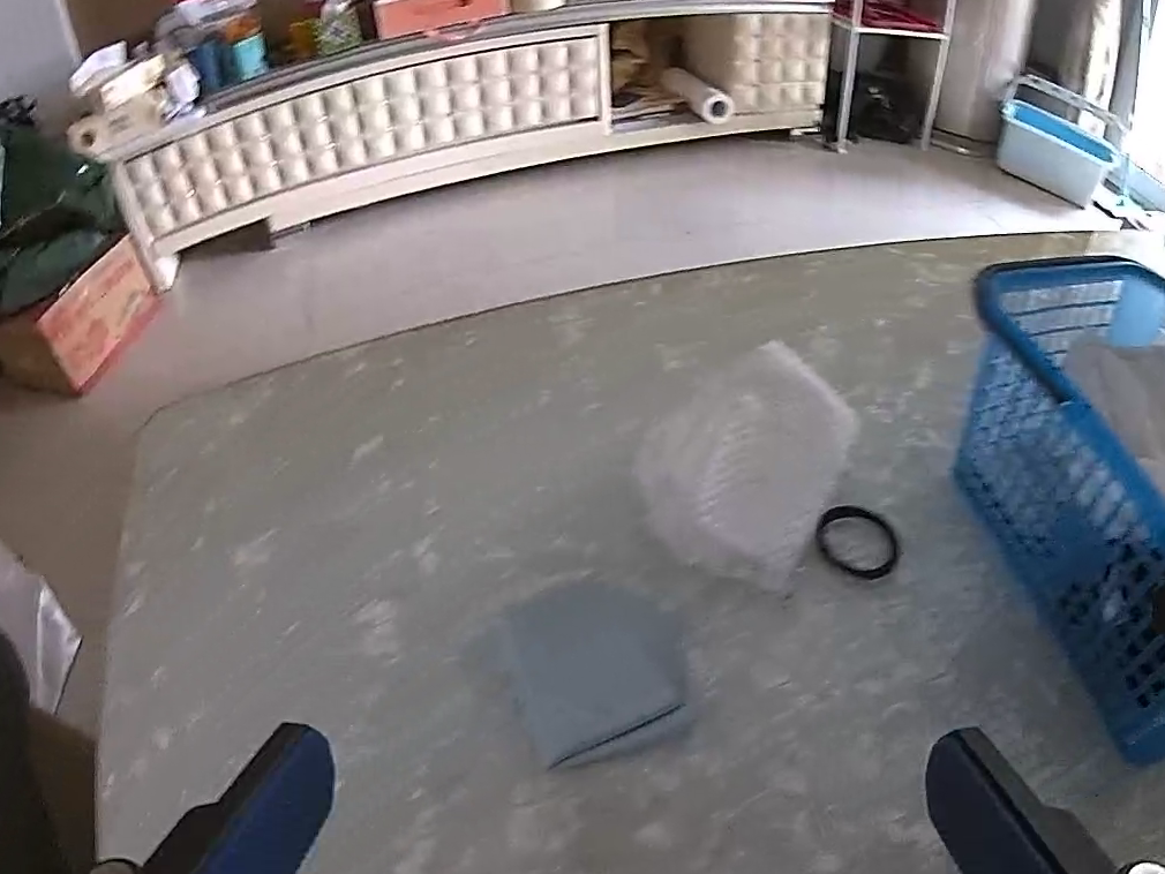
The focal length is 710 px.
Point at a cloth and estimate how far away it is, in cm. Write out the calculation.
Pixel: (594, 678)
Opposite edges: (510, 693), (681, 639)
Span in the image = √((681 − 510)² + (693 − 639)²) = 179 px
Actual span ≈ 8.3 cm
Depth = focal length × actual span / span in the image = 710 × 8.3 / 179 = 32.9 cm
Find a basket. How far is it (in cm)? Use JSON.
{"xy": [1053, 488], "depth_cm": 28.0}
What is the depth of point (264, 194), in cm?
124.5
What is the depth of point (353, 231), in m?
1.36
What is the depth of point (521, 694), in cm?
30.7
